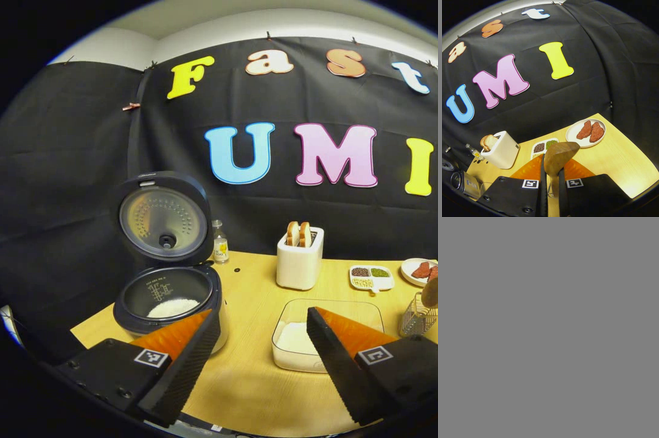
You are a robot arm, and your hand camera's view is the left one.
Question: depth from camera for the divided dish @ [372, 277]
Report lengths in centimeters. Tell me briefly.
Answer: Estimated at 46.4 centimeters.

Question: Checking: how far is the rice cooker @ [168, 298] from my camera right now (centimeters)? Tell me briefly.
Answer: 47.8 centimeters or so.

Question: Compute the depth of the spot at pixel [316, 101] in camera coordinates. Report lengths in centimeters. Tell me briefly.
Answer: 59.2 centimeters or so.

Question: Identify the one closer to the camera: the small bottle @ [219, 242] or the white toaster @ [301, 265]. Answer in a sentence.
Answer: The closer one is the white toaster.

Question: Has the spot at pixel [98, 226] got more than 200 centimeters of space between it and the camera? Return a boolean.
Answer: False

